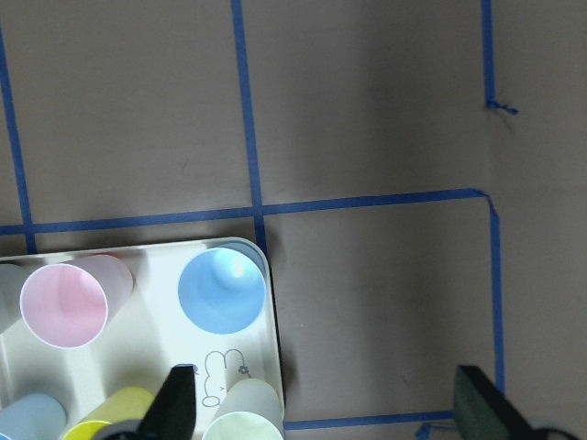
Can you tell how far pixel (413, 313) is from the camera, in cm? Around 44.5 cm
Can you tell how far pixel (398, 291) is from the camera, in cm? Around 44.2 cm
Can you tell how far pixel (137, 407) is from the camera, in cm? Around 41.5 cm
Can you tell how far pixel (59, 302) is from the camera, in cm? Around 39.8 cm
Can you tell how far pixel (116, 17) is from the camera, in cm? Around 40.7 cm
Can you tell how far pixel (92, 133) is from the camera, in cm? Around 42.2 cm
